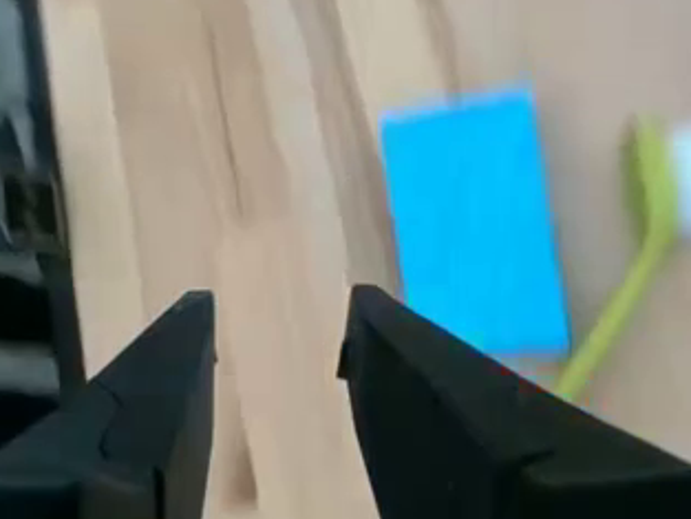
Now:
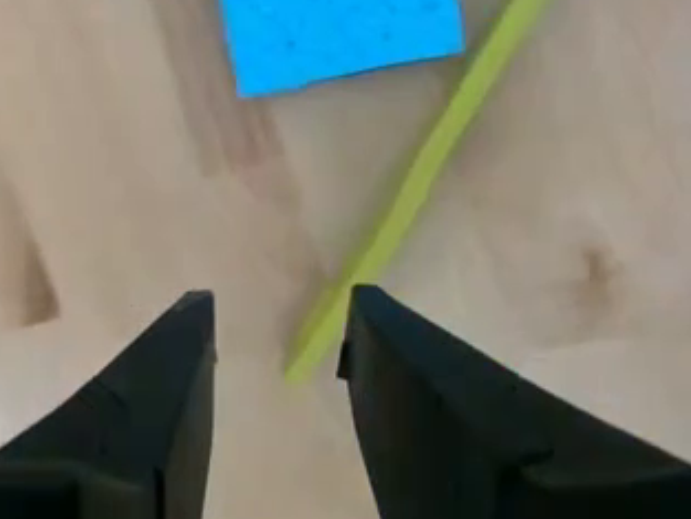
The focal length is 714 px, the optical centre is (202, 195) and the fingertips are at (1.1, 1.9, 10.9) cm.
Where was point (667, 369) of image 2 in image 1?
out of view
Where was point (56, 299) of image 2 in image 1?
[255, 485]
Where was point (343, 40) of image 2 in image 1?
[483, 316]
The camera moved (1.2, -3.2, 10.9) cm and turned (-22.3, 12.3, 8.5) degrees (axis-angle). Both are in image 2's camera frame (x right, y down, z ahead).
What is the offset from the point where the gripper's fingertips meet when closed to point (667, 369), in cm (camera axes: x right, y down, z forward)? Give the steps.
Same point in image 1: out of view, so can't triangulate
Estimated depth ≈ 19.0 cm
Right of the camera = (x - centre x) × depth / focal length = (667 - 202) × 19.0 / 714 = 12.4 cm
Down from the camera = (y - centre y) × depth / focal length = (369 - 195) × 19.0 / 714 = 4.6 cm
Offset = (right, down, depth) - fingertips = (12.4, 4.6, 19.0) - (1.1, 1.9, 10.9) = (11.3, 2.7, 8.1) cm
Between the fingers? no
